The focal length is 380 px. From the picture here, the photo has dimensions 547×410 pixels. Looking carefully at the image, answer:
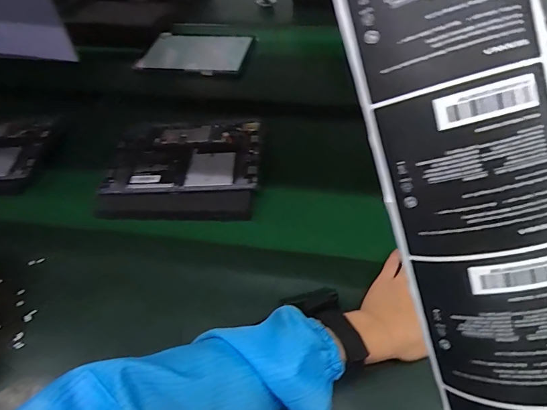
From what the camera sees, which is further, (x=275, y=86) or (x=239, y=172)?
(x=275, y=86)

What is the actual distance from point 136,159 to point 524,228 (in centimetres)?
59.6

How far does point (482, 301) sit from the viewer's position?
0.612ft

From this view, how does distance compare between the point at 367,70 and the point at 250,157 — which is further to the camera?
the point at 250,157

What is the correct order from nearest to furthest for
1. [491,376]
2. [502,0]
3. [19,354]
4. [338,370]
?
[502,0] < [491,376] < [338,370] < [19,354]

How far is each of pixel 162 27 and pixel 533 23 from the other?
987 mm

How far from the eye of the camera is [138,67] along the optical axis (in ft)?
3.09

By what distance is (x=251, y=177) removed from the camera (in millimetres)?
588

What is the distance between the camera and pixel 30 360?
48.8 cm

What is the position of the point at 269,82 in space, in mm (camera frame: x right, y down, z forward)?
(-9, -253, 787)

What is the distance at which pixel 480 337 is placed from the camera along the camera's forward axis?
0.19m

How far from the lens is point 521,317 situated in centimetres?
18.0

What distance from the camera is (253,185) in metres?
0.59

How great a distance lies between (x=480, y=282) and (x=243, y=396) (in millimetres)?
227

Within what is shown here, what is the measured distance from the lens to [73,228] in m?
0.61

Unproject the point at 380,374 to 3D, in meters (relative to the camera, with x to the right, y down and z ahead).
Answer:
(0.193, 0.306, 0.684)

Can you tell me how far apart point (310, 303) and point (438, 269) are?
245 millimetres

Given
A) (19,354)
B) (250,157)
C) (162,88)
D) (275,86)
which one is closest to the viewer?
(19,354)

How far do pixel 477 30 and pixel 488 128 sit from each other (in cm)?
4.3

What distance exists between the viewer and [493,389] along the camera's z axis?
196mm

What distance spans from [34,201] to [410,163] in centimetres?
67.1

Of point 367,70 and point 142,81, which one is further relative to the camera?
point 142,81

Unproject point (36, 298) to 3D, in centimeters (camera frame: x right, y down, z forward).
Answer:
(-32.6, 12.9, 52.9)
